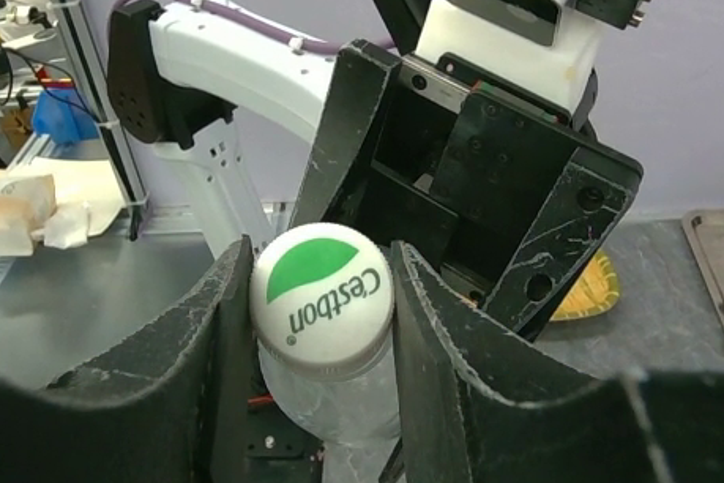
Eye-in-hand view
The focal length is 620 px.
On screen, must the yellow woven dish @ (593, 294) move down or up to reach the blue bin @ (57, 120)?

Up

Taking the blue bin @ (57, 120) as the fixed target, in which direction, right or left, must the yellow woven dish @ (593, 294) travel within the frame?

Left

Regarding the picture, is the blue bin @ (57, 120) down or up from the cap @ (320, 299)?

Up

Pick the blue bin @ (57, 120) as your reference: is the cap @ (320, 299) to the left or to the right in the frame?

Right

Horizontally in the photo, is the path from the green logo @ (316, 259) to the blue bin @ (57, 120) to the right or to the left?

Left

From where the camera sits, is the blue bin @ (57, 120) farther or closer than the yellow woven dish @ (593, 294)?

Farther

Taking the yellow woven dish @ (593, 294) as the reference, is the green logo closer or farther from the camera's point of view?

Closer

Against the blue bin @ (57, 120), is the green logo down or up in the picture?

Down

